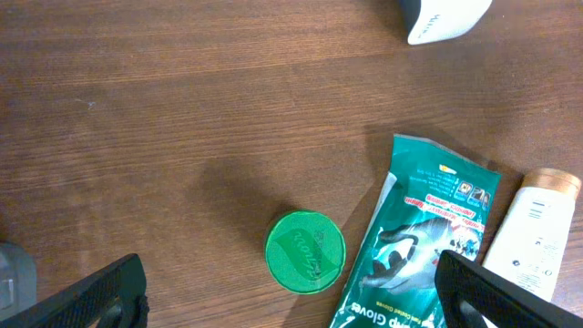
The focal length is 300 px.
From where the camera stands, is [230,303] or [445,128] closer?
[230,303]

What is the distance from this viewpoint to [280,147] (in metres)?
0.34

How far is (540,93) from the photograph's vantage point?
0.38 m

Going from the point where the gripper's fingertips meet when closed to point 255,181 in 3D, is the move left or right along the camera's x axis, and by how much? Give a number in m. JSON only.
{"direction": "left", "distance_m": 0.039}

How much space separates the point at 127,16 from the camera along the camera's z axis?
0.34m

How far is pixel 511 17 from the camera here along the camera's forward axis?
0.40 meters

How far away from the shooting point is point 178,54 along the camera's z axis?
343 mm

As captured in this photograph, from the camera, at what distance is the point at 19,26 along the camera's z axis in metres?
0.33

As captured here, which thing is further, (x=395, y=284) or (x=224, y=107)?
(x=224, y=107)

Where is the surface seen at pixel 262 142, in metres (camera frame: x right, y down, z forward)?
(-0.033, -0.025, 0.335)

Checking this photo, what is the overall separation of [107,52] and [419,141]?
0.37 meters

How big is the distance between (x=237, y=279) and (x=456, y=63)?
14.74 inches

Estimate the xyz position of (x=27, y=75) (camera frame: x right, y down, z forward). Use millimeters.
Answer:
(-290, -98, 321)

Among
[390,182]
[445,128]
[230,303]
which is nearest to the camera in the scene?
[230,303]

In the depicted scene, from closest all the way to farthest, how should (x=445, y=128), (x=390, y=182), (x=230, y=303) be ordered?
(x=230, y=303)
(x=390, y=182)
(x=445, y=128)

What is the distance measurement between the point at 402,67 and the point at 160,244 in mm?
348

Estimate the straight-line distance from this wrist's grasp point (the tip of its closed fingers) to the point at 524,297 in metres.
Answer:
0.06

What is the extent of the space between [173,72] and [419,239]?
328 millimetres

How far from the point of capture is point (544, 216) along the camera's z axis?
0.31m

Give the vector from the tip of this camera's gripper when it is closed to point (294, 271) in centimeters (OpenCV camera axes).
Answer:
(0.3, 5.3, 14.6)

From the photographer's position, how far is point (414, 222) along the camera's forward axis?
0.31 m

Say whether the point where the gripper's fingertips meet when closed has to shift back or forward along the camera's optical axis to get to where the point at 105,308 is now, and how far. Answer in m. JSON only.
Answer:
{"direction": "back", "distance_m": 0.019}

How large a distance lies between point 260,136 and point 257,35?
0.12m

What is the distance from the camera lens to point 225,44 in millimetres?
351

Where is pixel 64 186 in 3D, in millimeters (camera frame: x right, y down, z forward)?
(-238, 22, 305)

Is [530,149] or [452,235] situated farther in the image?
[530,149]
